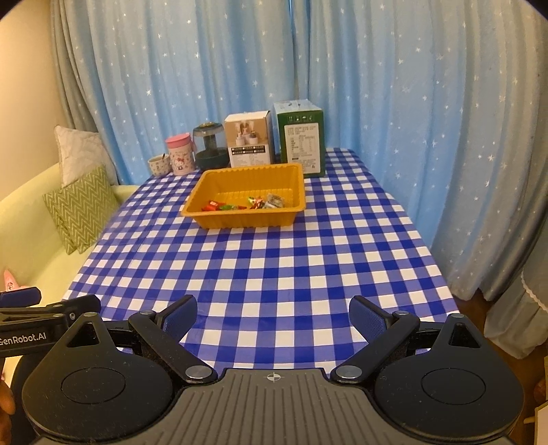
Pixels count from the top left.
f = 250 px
The 3D distance between the spot at x=271, y=74 and the spot at x=87, y=321 comes to 94.7 cm.
The camera depth at the spot at x=87, y=321 is 7.1 cm.
Going straight from the spot at x=448, y=262 to the spot at x=123, y=375 covers 143.0 cm.
From the viewpoint of this photo, the spot at x=400, y=385 is 4.8 cm away.
The camera sees the spot at x=123, y=375 at a depth of 5.0 cm.
Relative to the camera, the spot at x=448, y=262 sits at a depth of 111.1 cm.
